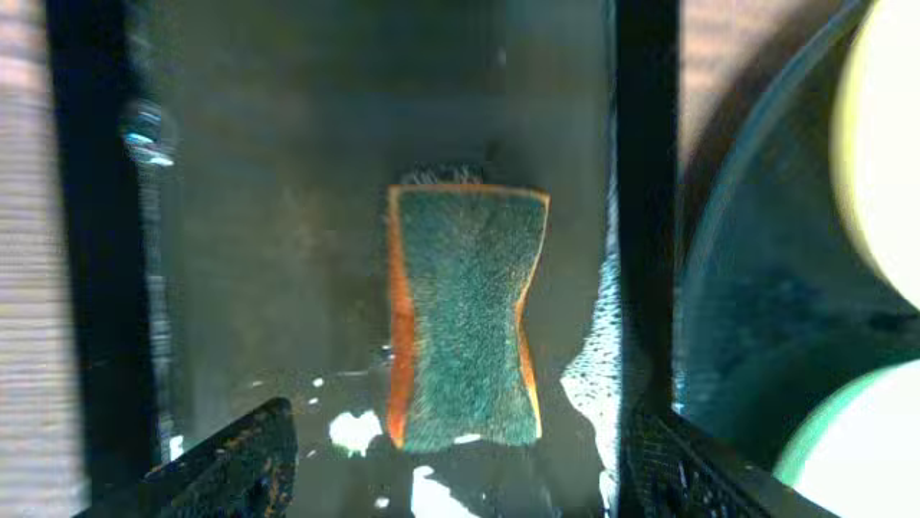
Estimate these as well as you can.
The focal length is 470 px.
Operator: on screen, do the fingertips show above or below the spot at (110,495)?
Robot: above
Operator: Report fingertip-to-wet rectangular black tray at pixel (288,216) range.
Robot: 4.4 inches
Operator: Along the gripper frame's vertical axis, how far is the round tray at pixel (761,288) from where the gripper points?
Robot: 1.0 inches down
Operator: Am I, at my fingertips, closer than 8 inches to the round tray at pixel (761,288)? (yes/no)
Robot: yes
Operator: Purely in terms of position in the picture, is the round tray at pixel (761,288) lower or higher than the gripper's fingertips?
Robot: higher
